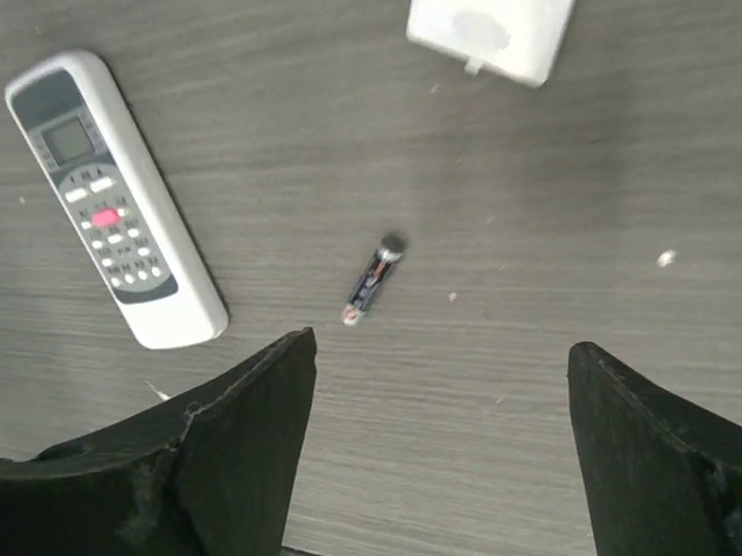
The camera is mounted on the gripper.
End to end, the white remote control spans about 13.2 cm.
